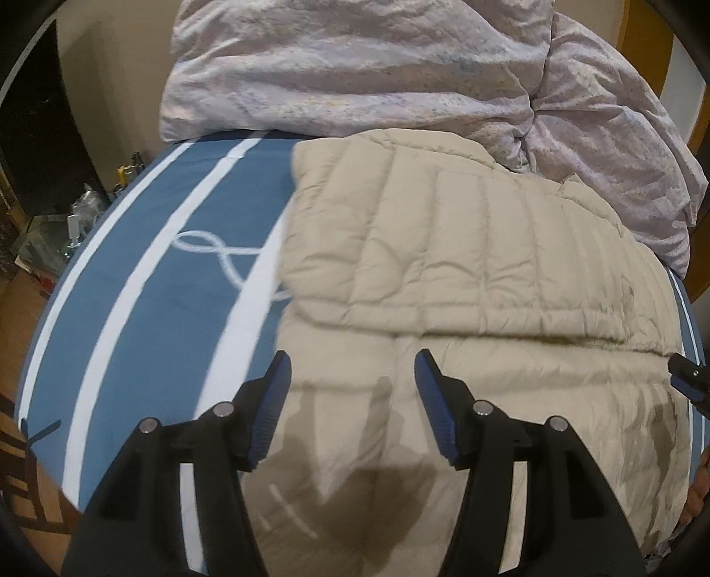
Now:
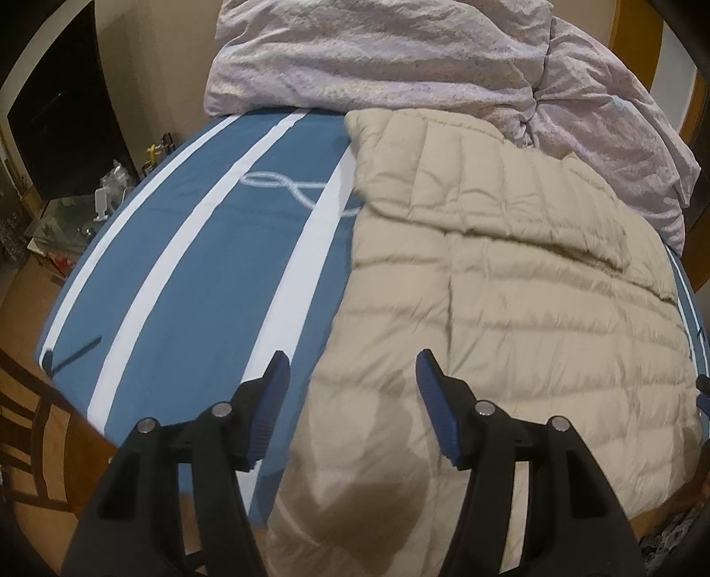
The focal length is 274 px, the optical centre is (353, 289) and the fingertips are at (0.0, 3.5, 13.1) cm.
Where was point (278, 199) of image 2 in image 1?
[207, 272]
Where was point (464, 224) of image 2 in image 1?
[422, 324]
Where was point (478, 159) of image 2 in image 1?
[455, 208]
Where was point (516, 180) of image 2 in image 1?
[504, 240]
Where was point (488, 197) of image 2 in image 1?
[462, 272]
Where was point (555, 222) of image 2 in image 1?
[549, 303]
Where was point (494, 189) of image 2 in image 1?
[471, 259]
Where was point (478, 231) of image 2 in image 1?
[440, 332]
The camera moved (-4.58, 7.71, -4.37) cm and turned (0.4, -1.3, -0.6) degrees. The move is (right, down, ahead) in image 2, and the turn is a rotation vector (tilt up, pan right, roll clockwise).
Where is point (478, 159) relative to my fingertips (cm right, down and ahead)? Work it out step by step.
Match in image 1: (455, 208)
Lens distortion: too large to triangulate
Depth ≈ 26.1 cm
Right of the camera ≈ 14.1 cm
Down from the camera ≈ -14.8 cm
From the fingertips = (right, down, depth) - fingertips = (14.1, -14.8, 26.1) - (0.0, 3.5, 13.1) = (14.1, -18.3, 13.0) cm
Between the fingers? no
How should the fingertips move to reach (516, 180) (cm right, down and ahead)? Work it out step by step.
Match in image 1: (504, 240)
Lens distortion: too large to triangulate
Depth ≈ 24.2 cm
Right of the camera ≈ 17.7 cm
Down from the camera ≈ -11.9 cm
From the fingertips = (right, down, depth) - fingertips = (17.7, -11.9, 24.2) - (0.0, 3.5, 13.1) = (17.7, -15.4, 11.1) cm
Between the fingers? no
